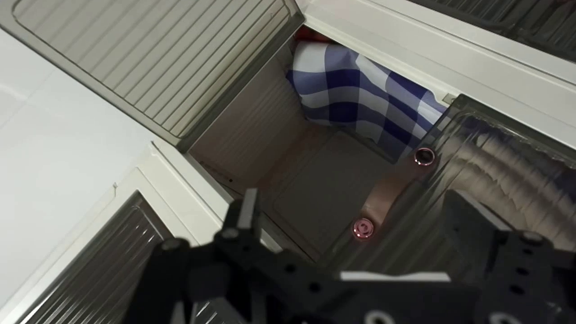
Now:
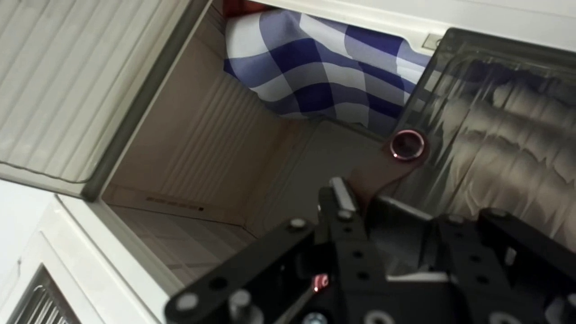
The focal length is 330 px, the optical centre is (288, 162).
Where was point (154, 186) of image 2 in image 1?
[209, 153]
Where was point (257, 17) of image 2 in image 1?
[324, 46]
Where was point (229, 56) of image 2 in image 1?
[294, 68]
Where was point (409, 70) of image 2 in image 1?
[426, 110]
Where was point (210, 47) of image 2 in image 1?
[279, 58]
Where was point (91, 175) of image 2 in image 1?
[186, 135]
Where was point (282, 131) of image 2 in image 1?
[304, 132]
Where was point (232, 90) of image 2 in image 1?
[281, 94]
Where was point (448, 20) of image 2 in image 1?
[459, 88]
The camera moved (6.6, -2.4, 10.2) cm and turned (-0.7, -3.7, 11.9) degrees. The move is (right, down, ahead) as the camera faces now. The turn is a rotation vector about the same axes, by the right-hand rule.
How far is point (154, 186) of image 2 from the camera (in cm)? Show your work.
Match in image 1: (209, 153)
Lens distortion: small
Corrected for the turn = (209, 153) rotated by (0.7, 3.7, -11.9) degrees = (230, 163)
Parallax in x = 230 - 154 = 76 px
Pixels from centre = 230 - 288 = -58 px
Depth = (focal length * move right - pixels from centre * move ahead) / parallax = (330 * 6.6 - (-58) * 10.2) / 76 = (2178 - (-591.6)) / 76 = 2769.6 / 76 = 36.4 cm
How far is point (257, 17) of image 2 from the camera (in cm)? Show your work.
Match in image 1: (324, 46)
Lens distortion: small
Corrected for the turn = (324, 46) rotated by (0.7, 3.7, -11.9) degrees = (320, 33)
Parallax in x = 320 - 257 = 63 px
Pixels from centre = 320 - 288 = 32 px
Depth = (focal length * move right - pixels from centre * move ahead) / parallax = (330 * 6.6 - 32 * 10.2) / 63 = (2178 - 326.4) / 63 = 1851.6 / 63 = 29.4 cm
